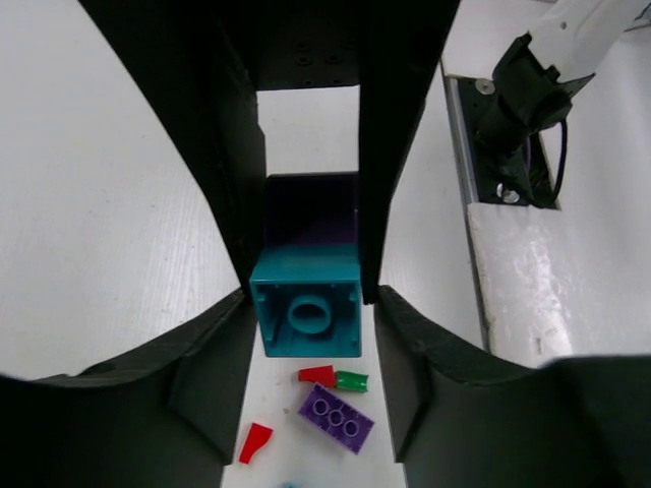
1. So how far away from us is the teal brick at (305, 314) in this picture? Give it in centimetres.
Approximately 12.7 cm.
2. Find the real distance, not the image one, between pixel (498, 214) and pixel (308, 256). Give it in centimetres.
My estimate is 42.4 cm.
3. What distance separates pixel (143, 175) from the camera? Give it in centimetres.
That's 41.8 cm.
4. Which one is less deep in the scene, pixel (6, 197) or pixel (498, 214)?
That would be pixel (6, 197).
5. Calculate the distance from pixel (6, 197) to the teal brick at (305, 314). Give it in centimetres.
About 40.4 cm.
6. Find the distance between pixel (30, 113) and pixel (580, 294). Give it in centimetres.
roughly 65.0 cm
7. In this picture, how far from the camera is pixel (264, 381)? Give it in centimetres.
It's 36.6 cm away.
